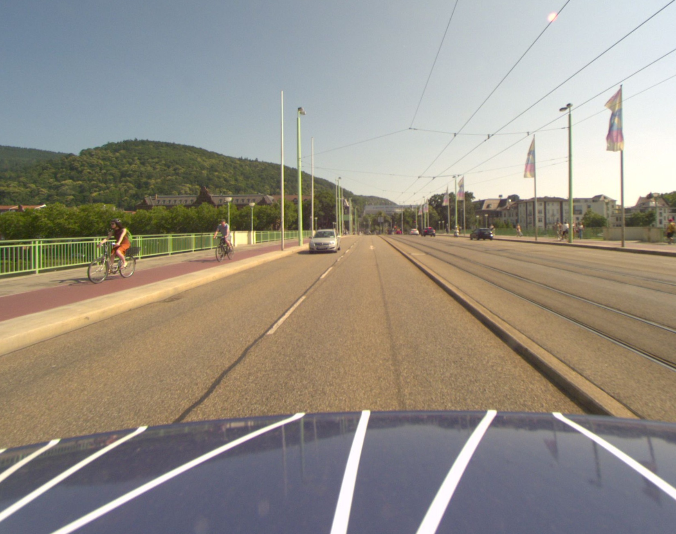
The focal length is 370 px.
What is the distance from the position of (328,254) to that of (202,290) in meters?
12.2

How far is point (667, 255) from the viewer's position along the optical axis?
1736cm

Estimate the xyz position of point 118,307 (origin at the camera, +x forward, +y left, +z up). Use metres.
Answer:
(7.92, 4.31, -0.76)

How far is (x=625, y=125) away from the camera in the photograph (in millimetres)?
20514

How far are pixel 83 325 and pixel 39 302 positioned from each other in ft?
8.76

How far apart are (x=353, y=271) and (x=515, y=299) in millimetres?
7004

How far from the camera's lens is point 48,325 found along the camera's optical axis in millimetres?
6558

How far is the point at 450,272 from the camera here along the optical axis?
1219 centimetres

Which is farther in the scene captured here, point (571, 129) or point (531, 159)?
point (531, 159)

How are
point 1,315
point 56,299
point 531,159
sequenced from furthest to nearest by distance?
1. point 531,159
2. point 56,299
3. point 1,315

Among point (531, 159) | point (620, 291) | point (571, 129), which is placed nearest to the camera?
point (620, 291)

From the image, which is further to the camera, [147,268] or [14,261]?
[147,268]

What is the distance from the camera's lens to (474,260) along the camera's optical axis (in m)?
15.5

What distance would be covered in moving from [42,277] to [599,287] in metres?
15.9

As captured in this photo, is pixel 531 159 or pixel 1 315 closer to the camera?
pixel 1 315

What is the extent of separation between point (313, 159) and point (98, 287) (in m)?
26.7

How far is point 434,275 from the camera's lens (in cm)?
1115

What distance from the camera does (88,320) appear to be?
697 cm

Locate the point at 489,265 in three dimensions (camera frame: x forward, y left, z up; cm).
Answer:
(1357, -571, 6)

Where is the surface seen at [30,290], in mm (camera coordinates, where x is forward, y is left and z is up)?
(9931, 7505, -517)

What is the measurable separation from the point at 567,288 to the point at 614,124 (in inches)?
736

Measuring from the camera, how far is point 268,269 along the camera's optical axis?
15739 millimetres

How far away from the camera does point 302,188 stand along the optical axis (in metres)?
29.0
